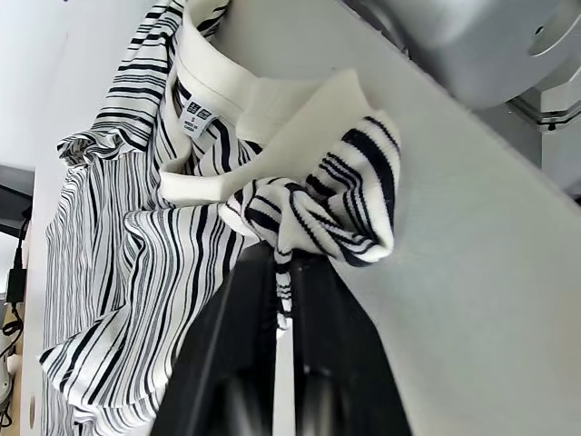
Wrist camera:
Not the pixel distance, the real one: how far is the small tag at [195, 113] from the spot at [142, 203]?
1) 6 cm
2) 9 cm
2) 9 cm
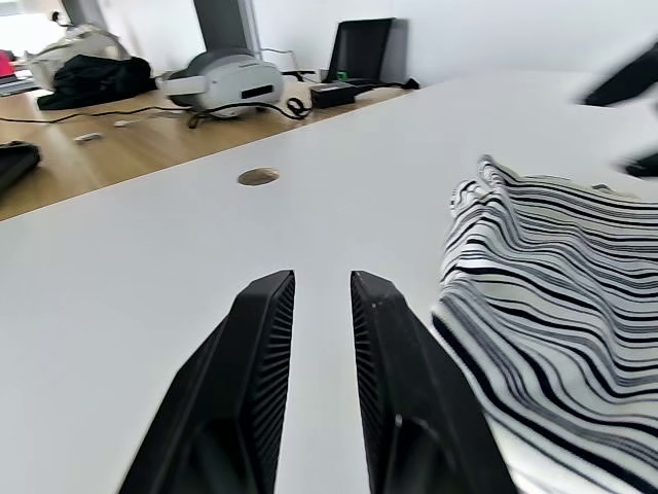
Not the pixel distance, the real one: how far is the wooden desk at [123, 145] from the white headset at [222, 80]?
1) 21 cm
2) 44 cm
1) 21 cm
